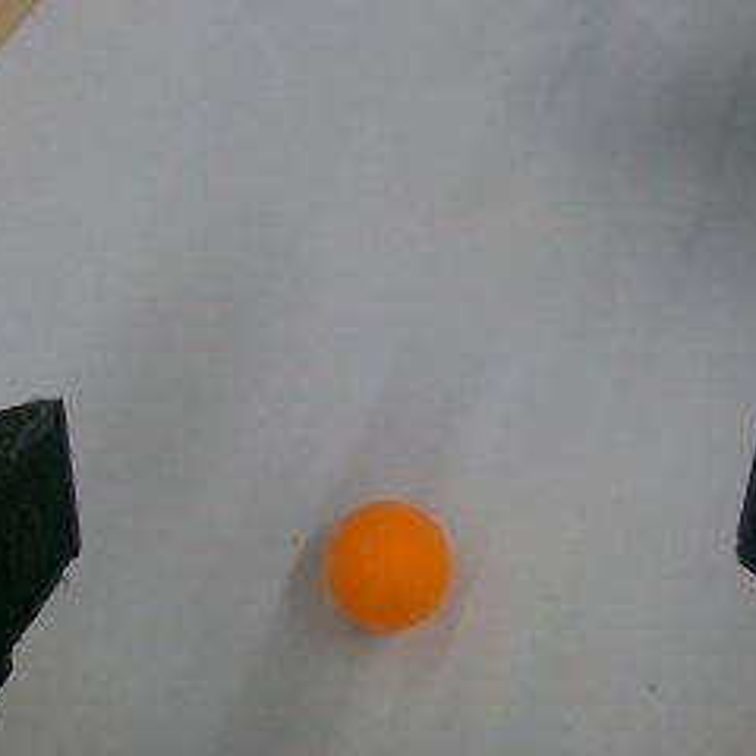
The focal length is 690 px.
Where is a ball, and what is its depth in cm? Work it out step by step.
Pixel: (389, 565)
Edge pixels: (322, 567), (452, 567)
Size in the image = 452 - 322 = 130 px
Physical size ≈ 4.0 cm
Distance = focal length · physical size / size in the image = 690 · 4.0 / 130 = 21.2 cm
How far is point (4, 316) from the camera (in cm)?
29.7
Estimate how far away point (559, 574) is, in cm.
23.9
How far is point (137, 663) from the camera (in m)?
0.236
